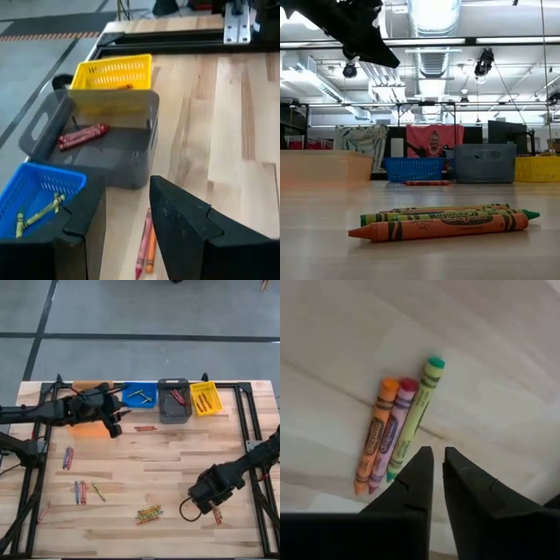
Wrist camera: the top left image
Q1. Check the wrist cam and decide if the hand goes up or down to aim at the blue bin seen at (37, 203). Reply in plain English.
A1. The gripper should go down.

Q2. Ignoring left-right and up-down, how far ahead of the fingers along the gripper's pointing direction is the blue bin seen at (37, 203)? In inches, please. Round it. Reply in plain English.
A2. 9 inches along the approach axis.

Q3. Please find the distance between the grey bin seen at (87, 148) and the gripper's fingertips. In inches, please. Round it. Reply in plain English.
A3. I estimate 13 inches.

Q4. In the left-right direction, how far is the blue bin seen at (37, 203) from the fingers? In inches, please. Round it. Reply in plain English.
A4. For the blue bin seen at (37, 203): 5 inches left.

